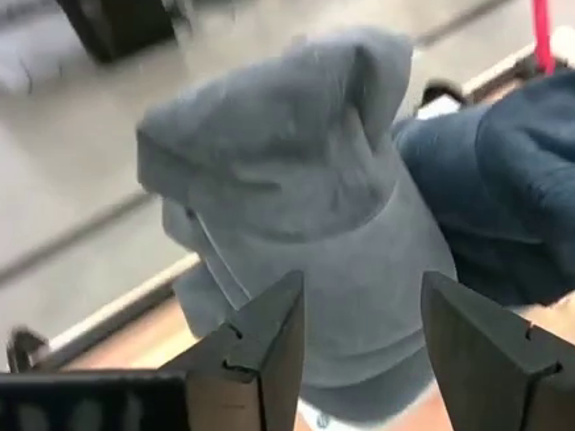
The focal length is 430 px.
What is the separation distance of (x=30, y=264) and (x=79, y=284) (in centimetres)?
23.9

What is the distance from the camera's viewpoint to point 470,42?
2.208 m

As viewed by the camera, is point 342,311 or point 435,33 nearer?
point 342,311

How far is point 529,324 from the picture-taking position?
72 millimetres

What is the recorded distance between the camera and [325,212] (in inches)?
10.43

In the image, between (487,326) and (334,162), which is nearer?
(487,326)

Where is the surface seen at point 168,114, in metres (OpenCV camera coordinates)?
(-0.067, -0.057, 0.247)

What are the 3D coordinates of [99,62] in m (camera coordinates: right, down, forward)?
(-1.062, -0.871, 2.520)

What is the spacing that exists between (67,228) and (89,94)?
0.883 m

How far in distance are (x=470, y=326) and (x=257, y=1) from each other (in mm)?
2984

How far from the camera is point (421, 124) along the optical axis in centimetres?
35.2

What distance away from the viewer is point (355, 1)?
8.484 ft

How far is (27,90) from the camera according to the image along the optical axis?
2.444 meters

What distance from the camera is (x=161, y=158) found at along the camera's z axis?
0.852ft

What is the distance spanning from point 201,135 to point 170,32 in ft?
8.650

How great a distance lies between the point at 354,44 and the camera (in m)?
0.242

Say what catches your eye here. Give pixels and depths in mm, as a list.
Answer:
- grey hat [296, 223]: 264 mm

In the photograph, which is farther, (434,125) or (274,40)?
(274,40)
